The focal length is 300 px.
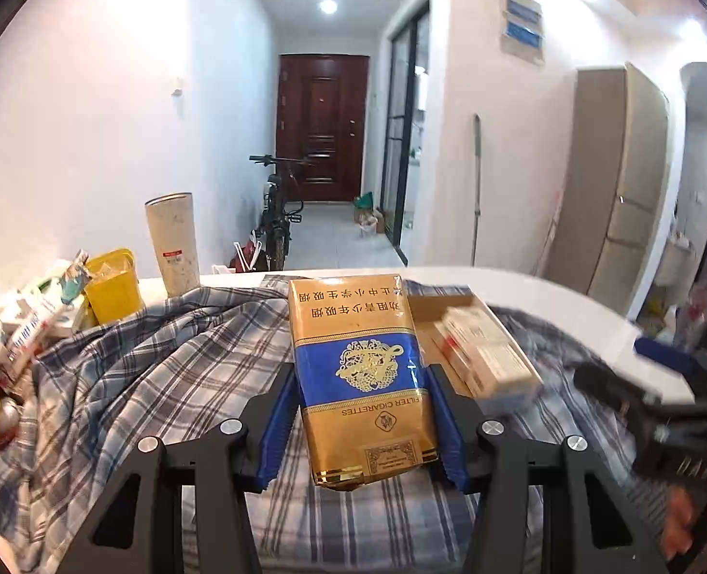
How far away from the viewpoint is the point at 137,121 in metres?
0.706

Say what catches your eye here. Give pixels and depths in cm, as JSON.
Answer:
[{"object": "plaid cloth", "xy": [169, 354], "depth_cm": 30.0}]

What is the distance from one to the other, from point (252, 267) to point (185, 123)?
33.34 inches

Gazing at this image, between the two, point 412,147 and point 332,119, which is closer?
point 412,147

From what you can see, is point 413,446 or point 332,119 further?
point 332,119

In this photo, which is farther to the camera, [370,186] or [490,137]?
[370,186]

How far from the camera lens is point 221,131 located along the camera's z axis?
160.8 centimetres

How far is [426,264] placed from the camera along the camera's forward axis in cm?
170.7

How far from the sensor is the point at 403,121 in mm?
2287

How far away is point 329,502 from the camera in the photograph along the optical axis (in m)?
0.190

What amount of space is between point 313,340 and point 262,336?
11.46 inches

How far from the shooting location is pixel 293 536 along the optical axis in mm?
159

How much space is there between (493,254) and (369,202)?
191.6 centimetres

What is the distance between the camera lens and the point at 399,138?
2.428m

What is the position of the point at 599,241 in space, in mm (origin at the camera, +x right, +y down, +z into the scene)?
(1432, -276, 1278)

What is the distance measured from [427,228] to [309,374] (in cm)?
165.4

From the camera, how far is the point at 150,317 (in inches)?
12.03

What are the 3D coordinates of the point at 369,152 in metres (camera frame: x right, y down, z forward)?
(0.196, -1.761, 3.600)
